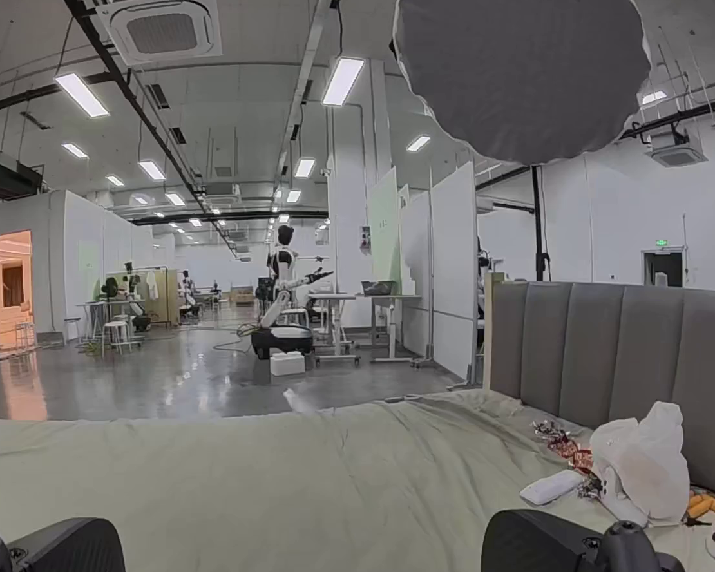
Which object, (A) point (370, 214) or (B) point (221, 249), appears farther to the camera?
(B) point (221, 249)

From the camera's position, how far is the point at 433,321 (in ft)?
11.694

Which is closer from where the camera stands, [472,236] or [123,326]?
[472,236]

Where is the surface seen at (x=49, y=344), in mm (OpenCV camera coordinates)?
(-5375, 828, 4836)

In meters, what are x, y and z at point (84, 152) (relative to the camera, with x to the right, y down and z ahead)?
(-5.332, -2.964, 5.750)

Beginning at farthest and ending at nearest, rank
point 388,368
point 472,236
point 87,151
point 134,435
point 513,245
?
1. point 513,245
2. point 87,151
3. point 388,368
4. point 472,236
5. point 134,435

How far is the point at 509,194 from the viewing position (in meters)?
8.730

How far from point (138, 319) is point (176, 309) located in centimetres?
78.0

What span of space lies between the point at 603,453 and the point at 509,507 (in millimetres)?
196

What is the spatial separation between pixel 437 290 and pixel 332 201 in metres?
3.214

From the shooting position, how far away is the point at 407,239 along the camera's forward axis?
13.853 feet

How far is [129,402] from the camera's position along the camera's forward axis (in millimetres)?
2422

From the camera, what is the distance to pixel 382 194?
4276 millimetres

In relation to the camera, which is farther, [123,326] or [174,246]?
[174,246]

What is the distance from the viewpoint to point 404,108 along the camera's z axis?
6.685 metres

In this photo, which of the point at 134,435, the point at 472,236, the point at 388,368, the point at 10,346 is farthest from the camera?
the point at 10,346

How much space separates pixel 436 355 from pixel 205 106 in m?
6.121

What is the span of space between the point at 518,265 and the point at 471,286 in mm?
6407

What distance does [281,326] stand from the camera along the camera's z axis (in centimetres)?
409.6

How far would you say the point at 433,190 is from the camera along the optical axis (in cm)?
349.4

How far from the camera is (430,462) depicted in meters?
0.654

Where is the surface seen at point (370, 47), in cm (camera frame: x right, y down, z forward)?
(31.9, -386.2, 519.7)

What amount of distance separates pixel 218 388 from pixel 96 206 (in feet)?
19.337
